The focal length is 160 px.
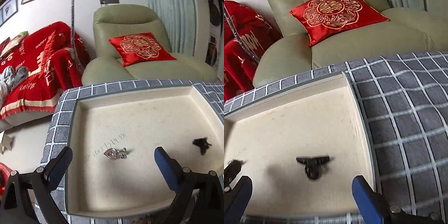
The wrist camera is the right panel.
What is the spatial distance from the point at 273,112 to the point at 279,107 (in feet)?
0.05

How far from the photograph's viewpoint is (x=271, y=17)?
1174 mm

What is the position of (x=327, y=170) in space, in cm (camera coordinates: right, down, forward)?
(-0.9, 7.5, 19.0)

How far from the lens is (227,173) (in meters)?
0.14

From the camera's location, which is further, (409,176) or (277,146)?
(277,146)

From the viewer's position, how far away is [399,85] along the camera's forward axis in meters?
0.26

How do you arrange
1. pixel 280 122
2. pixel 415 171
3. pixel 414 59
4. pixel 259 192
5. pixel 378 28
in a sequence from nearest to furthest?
pixel 415 171 < pixel 259 192 < pixel 280 122 < pixel 414 59 < pixel 378 28

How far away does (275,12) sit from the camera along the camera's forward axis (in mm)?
865

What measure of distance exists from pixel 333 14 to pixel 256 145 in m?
0.71

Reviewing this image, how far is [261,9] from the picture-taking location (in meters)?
1.09

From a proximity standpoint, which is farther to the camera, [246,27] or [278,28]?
[278,28]

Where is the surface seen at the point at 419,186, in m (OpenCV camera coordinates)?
(0.105, 0.081, 0.151)

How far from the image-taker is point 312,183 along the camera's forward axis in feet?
0.60

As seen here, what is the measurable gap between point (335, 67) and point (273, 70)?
330 mm

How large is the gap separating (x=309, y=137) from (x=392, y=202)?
150 millimetres

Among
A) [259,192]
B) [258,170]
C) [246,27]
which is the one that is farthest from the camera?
[246,27]

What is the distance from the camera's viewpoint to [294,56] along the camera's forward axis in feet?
1.95

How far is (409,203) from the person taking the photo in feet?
0.47

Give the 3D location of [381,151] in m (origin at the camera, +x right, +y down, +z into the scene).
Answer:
(0.061, 0.049, 0.193)

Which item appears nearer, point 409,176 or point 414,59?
point 409,176

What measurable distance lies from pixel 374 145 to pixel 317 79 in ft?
0.47

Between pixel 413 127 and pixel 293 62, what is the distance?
492 millimetres

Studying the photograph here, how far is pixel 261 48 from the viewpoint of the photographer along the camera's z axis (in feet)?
3.05
